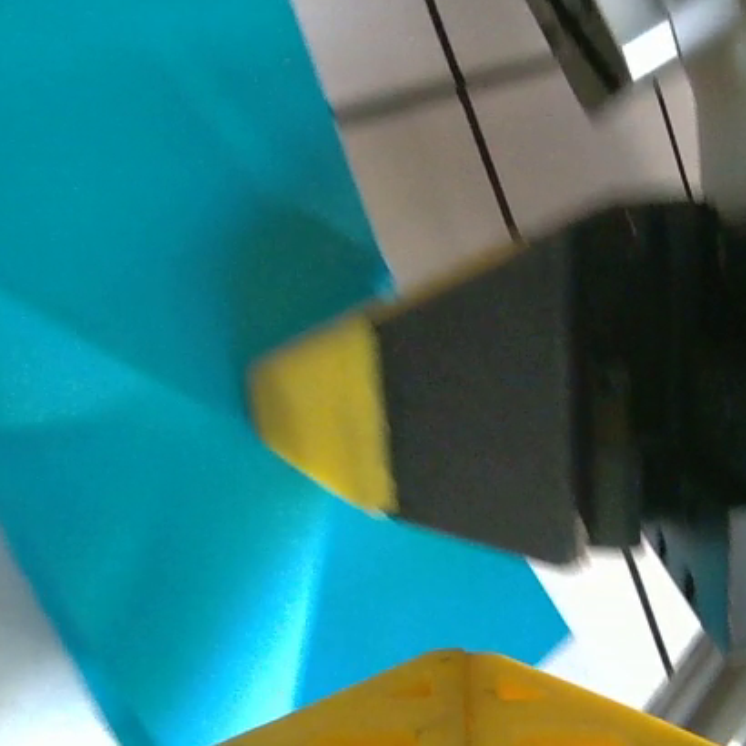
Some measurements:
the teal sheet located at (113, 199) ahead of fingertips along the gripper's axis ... 7 centimeters
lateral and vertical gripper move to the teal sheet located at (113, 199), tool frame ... left by 6 centimeters and up by 5 centimeters
